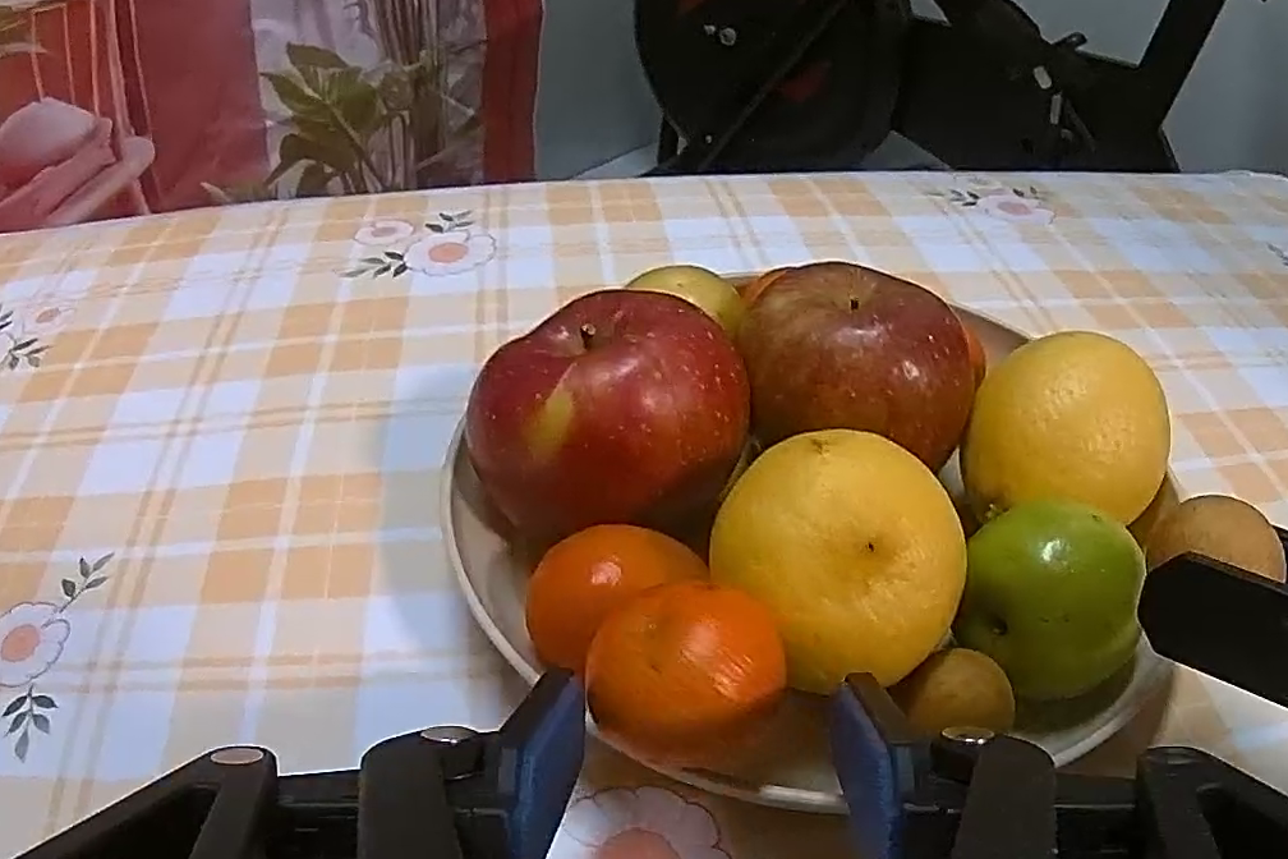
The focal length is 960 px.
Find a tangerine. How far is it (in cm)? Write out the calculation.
Position in the image: (592, 568)
Edges: (529, 635), (664, 534)
Size in pixels = √((664 − 529)² + (635 − 534)²) = 169 px
Actual size ≈ 3.7 cm
Distance from the camera = focal length × actual size ÷ size in pixels = 960 × 3.7 ÷ 169 = 21.0 cm
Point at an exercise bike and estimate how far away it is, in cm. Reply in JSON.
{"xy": [783, 42], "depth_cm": 126.9}
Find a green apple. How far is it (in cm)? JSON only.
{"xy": [1053, 579], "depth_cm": 19.4}
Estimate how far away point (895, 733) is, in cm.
11.9
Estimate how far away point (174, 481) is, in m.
0.265
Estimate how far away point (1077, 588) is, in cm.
19.4
